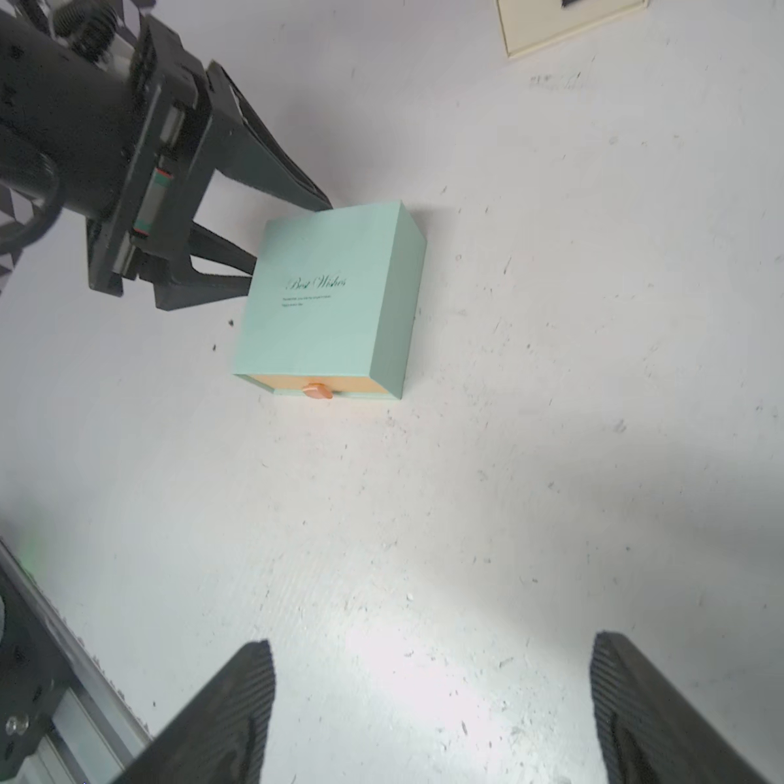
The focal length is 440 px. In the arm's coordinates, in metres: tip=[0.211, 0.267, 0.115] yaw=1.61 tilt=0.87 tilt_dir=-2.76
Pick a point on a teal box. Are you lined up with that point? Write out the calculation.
Teal box: pixel (334, 287)
Spot straight below the gripper: (487, 610)
Error right in the picture ≈ -0.063 m
Error up in the picture ≈ 0.145 m
Picture right, in the arm's axes = (cos(yaw), sin(yaw)) = (cos(1.61), sin(1.61)) = (-0.039, 0.999)
Picture up, in the arm's axes = (-sin(yaw), cos(yaw)) = (-0.999, -0.039)
Move = error right · picture right + error up · picture up = -0.063 · (-0.039, 0.999) + 0.145 · (-0.999, -0.039) = (-0.142, -0.069) m
Goal = tip + move = (0.211, 0.267) + (-0.142, -0.069) = (0.069, 0.198) m
Length of the move = √((-0.142)² + (-0.069)²) = 0.158 m
Lined up (within 0.02 m)? 0.158 ≥ 0.02, so no
